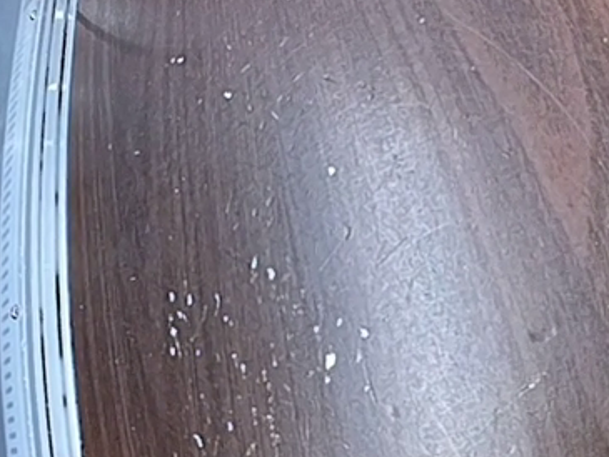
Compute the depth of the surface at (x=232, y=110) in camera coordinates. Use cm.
22.8 centimeters, roughly.
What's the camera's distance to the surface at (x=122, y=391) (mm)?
Roughly 256 millimeters from the viewpoint.
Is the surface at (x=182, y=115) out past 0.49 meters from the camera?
Nope
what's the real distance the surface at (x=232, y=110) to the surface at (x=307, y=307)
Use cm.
Somewhere around 9.2 centimeters.
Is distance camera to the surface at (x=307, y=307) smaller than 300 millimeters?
Yep
